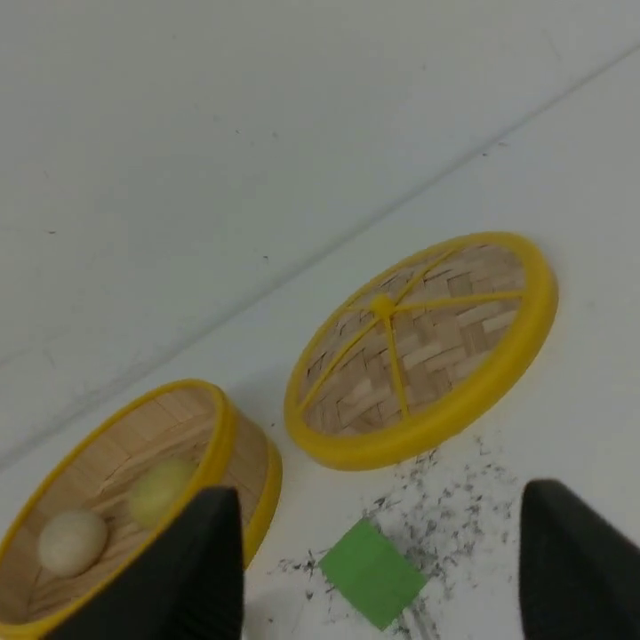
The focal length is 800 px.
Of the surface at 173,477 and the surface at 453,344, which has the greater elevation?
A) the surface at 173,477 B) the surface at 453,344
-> A) the surface at 173,477
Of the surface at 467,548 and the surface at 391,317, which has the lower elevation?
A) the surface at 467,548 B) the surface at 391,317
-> A) the surface at 467,548
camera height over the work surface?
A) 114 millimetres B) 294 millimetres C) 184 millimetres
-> B) 294 millimetres
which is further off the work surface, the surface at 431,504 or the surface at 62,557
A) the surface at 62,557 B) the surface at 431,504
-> A) the surface at 62,557
